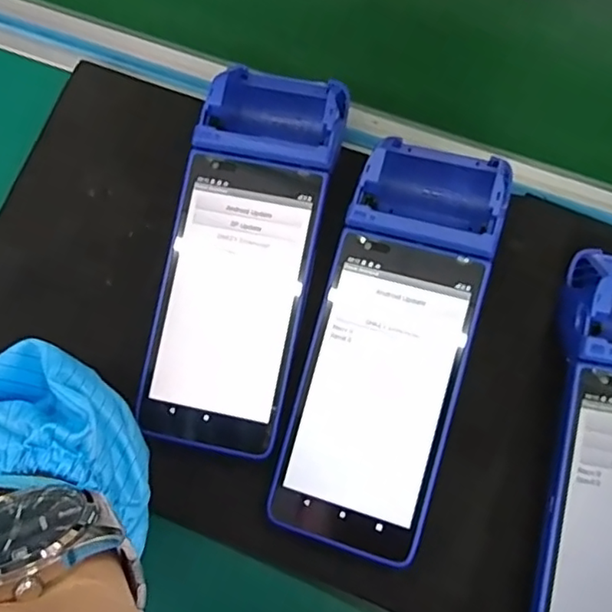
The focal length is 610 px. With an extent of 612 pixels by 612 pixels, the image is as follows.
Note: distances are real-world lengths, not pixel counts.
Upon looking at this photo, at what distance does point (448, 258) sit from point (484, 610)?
182mm

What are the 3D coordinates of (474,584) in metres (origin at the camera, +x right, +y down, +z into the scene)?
(0.087, 0.144, 0.313)

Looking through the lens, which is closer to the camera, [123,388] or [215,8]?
[123,388]

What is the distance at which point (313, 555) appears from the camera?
33.8 centimetres

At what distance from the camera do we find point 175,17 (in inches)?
34.93

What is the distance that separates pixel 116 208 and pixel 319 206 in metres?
0.140

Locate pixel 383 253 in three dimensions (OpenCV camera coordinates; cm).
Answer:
(4.2, -2.8, 32.5)

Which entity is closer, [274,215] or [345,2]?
[274,215]

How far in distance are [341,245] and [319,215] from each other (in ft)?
0.072

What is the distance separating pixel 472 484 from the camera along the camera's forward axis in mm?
331

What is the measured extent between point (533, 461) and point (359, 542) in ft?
0.340

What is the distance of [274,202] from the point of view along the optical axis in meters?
0.340

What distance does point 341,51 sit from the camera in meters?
0.960

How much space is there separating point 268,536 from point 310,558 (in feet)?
0.087

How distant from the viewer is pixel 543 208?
0.376 meters

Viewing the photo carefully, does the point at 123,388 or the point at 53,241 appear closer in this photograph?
the point at 123,388

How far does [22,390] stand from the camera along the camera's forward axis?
22.7 cm

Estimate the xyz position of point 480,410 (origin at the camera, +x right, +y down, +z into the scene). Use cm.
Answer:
(9.9, 5.9, 34.3)

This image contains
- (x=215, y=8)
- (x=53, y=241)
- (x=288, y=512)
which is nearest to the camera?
(x=288, y=512)

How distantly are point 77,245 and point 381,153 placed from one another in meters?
0.198

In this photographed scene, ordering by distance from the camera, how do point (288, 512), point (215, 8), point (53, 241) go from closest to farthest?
point (288, 512), point (53, 241), point (215, 8)

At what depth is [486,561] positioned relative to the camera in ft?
1.038

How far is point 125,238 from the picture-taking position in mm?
386
